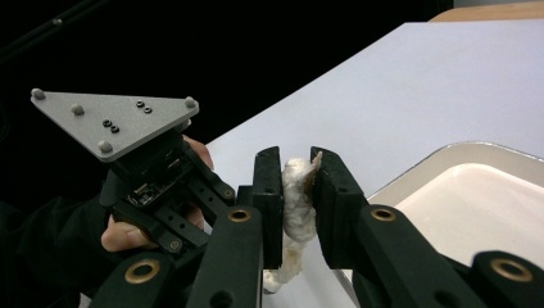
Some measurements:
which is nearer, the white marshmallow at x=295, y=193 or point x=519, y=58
white marshmallow at x=295, y=193
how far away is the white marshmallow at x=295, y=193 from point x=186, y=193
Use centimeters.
12.5
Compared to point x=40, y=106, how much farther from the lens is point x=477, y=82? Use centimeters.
14.5
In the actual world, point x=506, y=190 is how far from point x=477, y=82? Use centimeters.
16.2
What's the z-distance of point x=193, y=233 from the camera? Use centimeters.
17.6
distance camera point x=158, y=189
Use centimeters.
18.4
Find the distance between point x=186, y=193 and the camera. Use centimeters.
19.7
